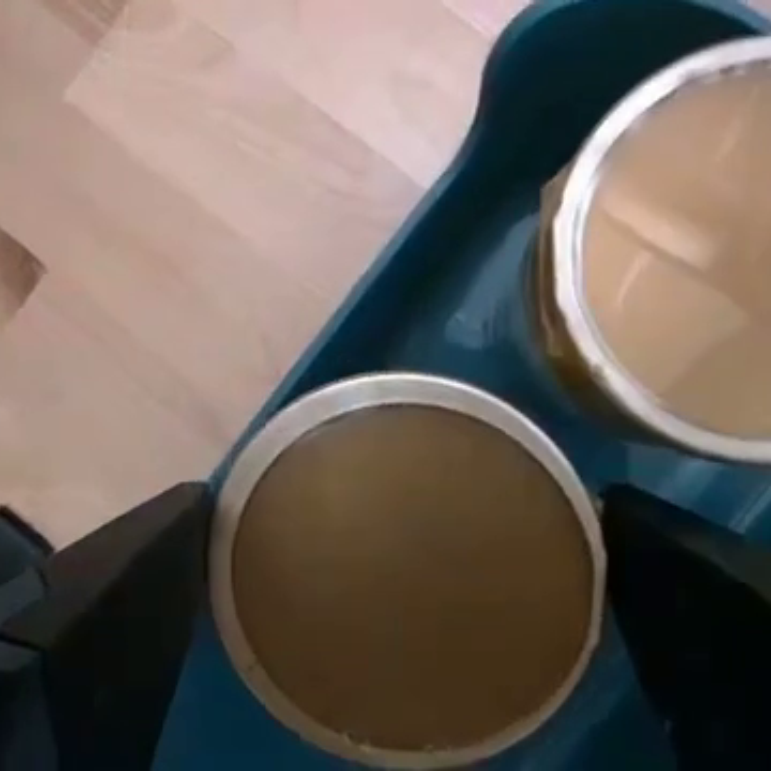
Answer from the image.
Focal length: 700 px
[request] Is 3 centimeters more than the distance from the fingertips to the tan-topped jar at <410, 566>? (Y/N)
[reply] Y
